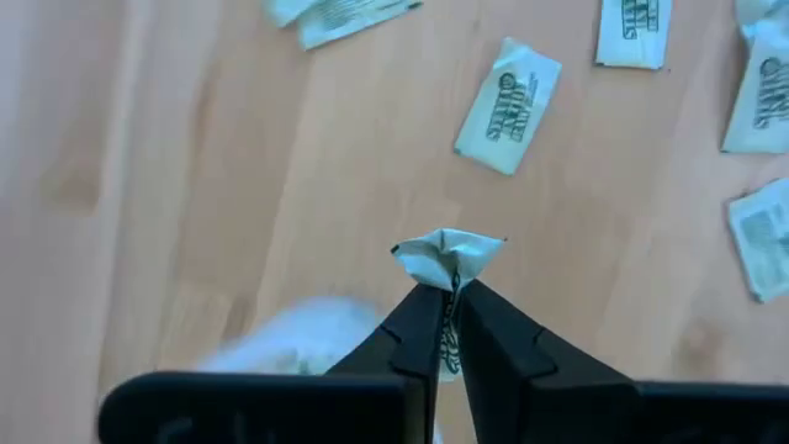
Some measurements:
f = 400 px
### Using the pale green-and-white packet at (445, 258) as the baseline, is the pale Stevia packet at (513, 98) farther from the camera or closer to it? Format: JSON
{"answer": "farther"}

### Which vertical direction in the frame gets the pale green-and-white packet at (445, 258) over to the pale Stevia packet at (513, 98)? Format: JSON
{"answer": "up"}

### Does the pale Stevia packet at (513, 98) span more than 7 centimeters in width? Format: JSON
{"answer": false}

